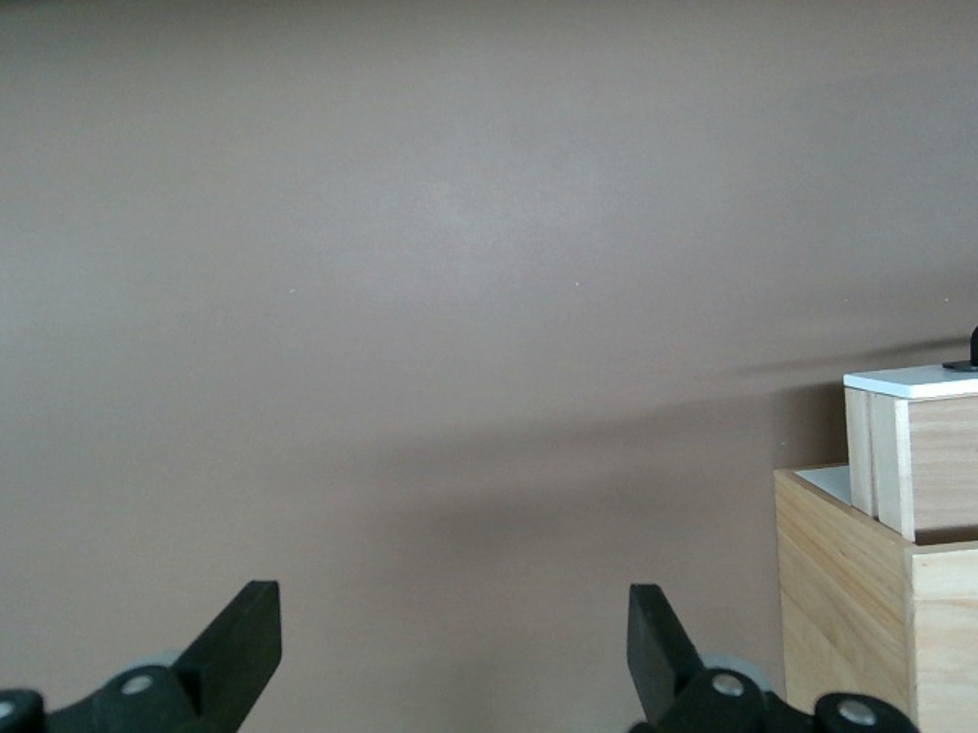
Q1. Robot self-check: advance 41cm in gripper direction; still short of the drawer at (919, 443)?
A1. no

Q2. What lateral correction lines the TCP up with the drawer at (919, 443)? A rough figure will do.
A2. 30cm to the right

